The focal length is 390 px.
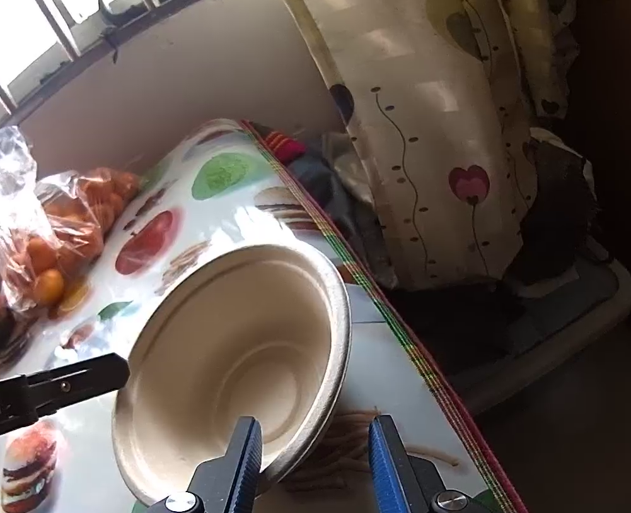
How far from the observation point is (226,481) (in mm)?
80

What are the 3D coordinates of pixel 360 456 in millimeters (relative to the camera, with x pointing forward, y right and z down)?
(151, 20, 85)

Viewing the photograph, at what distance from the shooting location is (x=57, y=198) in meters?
0.40

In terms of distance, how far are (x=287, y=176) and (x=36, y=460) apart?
1.126 ft

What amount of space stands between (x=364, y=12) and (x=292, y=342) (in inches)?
11.84

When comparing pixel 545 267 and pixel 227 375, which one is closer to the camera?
pixel 227 375

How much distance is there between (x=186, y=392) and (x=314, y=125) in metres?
0.55

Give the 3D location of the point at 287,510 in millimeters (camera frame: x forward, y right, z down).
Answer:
(145, -13, 111)

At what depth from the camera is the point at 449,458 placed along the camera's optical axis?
0.14 m

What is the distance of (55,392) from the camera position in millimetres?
135

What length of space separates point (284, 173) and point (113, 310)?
20.8 cm

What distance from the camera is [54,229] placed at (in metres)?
0.38

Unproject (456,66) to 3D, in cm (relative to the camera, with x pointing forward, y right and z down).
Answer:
(30.3, 12.3, -17.5)

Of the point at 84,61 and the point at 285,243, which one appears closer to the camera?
the point at 285,243

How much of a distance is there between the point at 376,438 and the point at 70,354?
12.48 inches

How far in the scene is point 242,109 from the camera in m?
0.59

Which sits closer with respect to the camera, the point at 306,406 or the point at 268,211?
the point at 306,406

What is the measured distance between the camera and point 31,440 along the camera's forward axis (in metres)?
0.24

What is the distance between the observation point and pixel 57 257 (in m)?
0.37

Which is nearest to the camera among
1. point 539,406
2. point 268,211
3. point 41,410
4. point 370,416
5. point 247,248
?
point 41,410

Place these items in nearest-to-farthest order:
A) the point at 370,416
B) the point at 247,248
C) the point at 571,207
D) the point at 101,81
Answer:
the point at 370,416 → the point at 247,248 → the point at 571,207 → the point at 101,81

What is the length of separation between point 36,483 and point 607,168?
0.94m

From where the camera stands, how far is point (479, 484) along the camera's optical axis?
12.9cm
